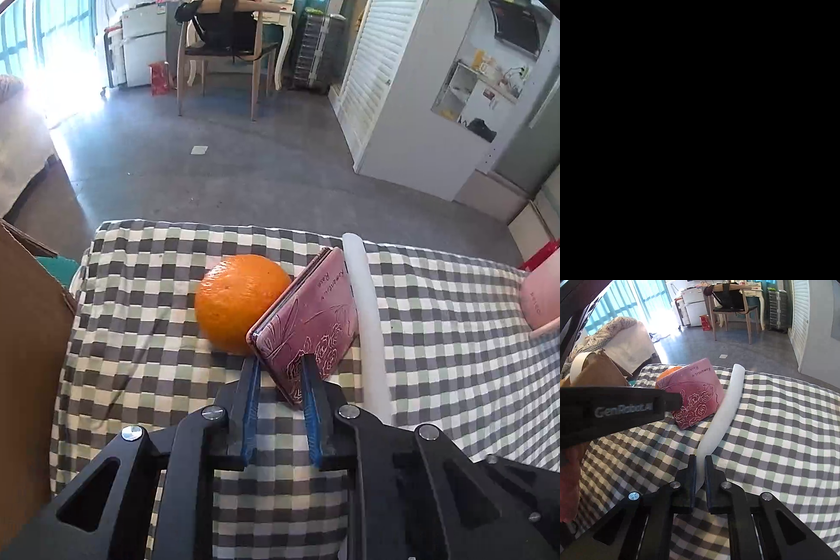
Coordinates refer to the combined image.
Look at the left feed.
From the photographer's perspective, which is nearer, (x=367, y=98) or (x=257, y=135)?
(x=367, y=98)

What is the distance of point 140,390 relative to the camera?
0.130 m

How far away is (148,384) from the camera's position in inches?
5.26

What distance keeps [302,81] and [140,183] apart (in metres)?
1.555

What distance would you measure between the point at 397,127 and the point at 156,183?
103.5cm

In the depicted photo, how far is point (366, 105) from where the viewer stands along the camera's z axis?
3.413 feet

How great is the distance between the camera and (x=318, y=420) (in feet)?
0.246

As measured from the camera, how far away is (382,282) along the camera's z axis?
0.629 feet

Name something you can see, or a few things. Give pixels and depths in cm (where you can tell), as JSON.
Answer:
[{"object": "checked tablecloth", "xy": [452, 328], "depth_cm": 18.2}, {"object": "pink rose-embossed notebook", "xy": [310, 318], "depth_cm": 12.7}, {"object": "orange", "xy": [239, 308], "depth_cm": 12.6}, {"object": "chair", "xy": [224, 56]}]

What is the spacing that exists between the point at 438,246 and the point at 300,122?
1.037 metres

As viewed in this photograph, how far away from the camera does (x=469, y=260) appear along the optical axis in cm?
21.6

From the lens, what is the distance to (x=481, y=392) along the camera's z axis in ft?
0.516

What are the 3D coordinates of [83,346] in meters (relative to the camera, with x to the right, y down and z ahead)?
(-0.125, 0.040, 0.131)

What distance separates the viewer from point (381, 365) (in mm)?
154

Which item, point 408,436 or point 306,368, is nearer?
point 408,436

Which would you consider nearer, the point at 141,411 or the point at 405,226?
the point at 141,411

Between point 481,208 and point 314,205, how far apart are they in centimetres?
112.6

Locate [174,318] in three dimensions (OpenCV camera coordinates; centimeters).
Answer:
(-6.6, 2.4, 15.7)
